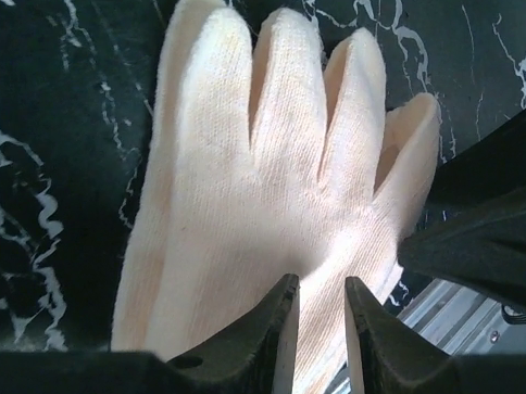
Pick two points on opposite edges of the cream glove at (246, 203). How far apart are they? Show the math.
True span ≈ 10.2 cm
Edge pixels: (147, 178), (396, 243)
Span in the image = √((396 - 147)² + (243 - 178)²) = 257 px
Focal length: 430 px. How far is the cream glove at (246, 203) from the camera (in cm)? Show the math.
Distance = focal length · true span / span in the image = 430 · 10.2 / 257 = 17.1 cm
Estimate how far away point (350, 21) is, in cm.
18.3
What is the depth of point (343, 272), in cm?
17.4
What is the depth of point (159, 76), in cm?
13.7
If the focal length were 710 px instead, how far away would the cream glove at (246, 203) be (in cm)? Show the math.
Distance = focal length · true span / span in the image = 710 · 10.2 / 257 = 28.2 cm
